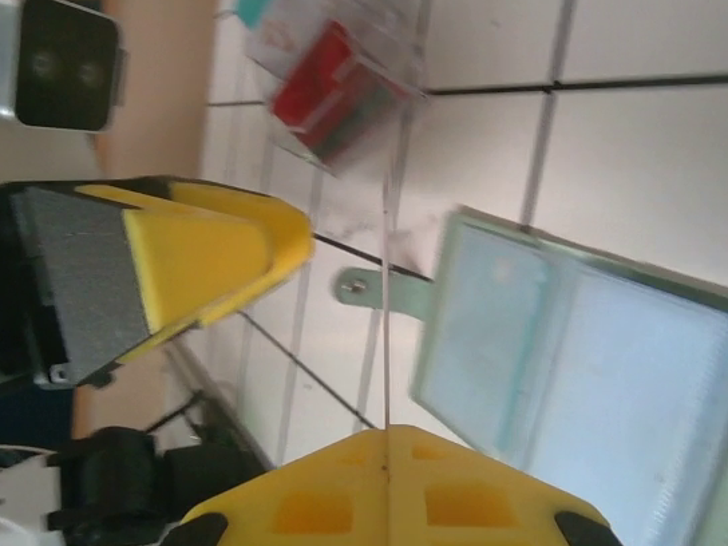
Judging from the image, how far is the spot at (471, 299) from the red card at (325, 97)? I need it in cm. Use a full sentence.
Answer: A string stretched from the spot at (471, 299) to the red card at (325, 97) would measure 14.7 centimetres.
the depth at the spot at (519, 10)? I need it in cm. Use a full sentence.
Answer: In camera coordinates, the spot at (519, 10) has a depth of 23.4 centimetres.
Report the point-to-point distance between the spot at (266, 402) and the spot at (149, 63). I need it in cm. Use a full sentence.
Answer: The Euclidean distance from the spot at (266, 402) to the spot at (149, 63) measures 45.1 centimetres.
Give the depth of the red card at (325, 97) relative to the camera. I need it in cm. Use a full sentence.
Answer: From the lens, the red card at (325, 97) is about 30.6 centimetres away.
Give me the depth of the spot at (268, 236). I need it in cm. Use a full sentence.
Answer: The range from the camera to the spot at (268, 236) is 15.7 centimetres.
